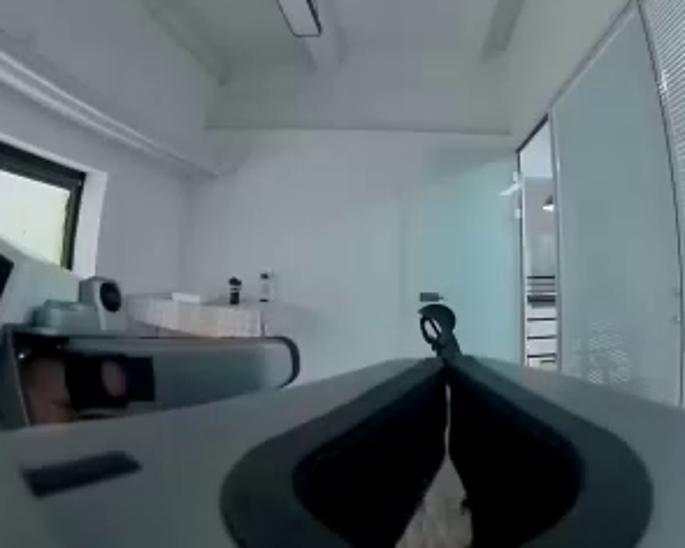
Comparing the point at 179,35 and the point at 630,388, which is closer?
the point at 630,388

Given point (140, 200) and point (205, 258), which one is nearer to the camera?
point (140, 200)

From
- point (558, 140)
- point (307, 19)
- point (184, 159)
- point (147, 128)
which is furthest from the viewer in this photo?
point (184, 159)

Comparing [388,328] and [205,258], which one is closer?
[388,328]

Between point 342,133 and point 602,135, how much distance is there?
2.485 meters

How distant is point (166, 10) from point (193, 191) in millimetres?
1738

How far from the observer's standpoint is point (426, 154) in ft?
10.076

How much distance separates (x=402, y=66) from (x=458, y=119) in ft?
2.786

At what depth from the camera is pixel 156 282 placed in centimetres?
337.8

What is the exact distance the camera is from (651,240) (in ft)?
3.189

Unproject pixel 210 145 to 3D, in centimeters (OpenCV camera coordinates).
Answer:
(-143.9, -127.0, 360.7)

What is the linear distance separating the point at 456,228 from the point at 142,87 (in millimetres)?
3010

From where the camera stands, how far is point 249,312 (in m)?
2.808

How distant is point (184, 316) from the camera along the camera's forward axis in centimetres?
290.0

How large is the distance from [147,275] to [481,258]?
300.6 centimetres

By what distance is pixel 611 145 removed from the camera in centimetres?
118.5

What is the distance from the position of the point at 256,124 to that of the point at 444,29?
2.122 m

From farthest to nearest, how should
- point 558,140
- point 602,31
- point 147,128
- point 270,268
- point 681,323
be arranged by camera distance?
1. point 270,268
2. point 147,128
3. point 558,140
4. point 602,31
5. point 681,323

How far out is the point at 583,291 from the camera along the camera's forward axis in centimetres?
157.8

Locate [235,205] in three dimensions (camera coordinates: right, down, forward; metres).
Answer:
(-1.058, -0.633, 3.504)

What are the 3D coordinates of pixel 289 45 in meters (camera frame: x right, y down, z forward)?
(-0.667, -2.222, 3.145)

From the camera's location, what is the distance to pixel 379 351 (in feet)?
10.365

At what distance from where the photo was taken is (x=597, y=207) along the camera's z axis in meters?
1.379
